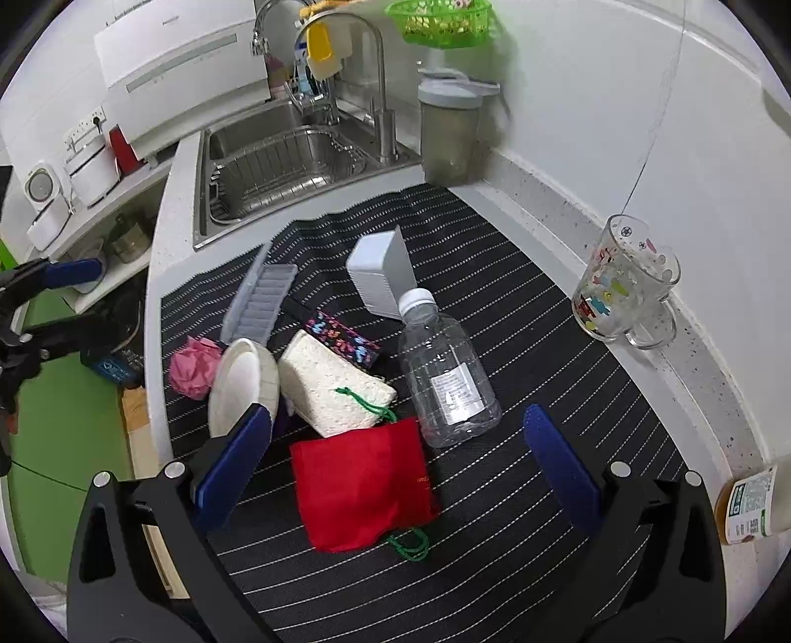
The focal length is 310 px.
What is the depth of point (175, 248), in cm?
35.2
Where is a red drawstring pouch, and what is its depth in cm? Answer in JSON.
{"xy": [366, 485], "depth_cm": 18.2}
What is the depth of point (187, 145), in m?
0.627
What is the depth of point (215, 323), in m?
0.277
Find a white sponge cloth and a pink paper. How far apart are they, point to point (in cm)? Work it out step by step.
White sponge cloth: at (331, 386), depth ~ 21.8 cm
Pink paper: at (196, 366), depth ~ 21.8 cm
Offset across the image ~ 12.4 cm
Depth offset = 21.8 - 21.8 = 0.0 cm
Total distance = sqrt(offset across the image**2 + depth offset**2) = sqrt(12.4**2 + 0.0**2) = 12.4 cm
